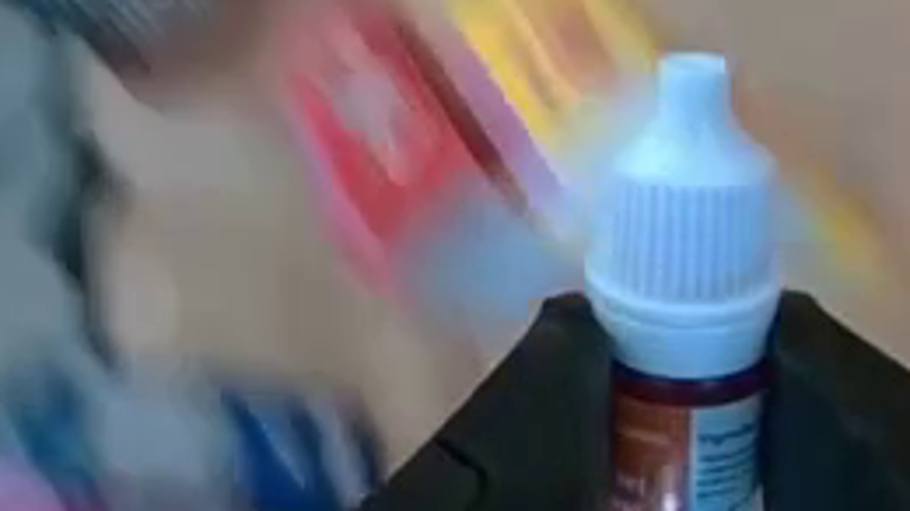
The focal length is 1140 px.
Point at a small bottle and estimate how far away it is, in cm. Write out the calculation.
Position in the image: (684, 278)
Endpoints: (603, 323), (771, 323)
Size in the image = 771 - 603 = 168 px
True size ≈ 1.4 cm
Distance from the camera = focal length * true size / size in the image = 1140 * 1.4 / 168 = 9.5 cm
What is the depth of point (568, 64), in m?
0.230
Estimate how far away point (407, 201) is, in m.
0.251
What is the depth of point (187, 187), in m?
0.508
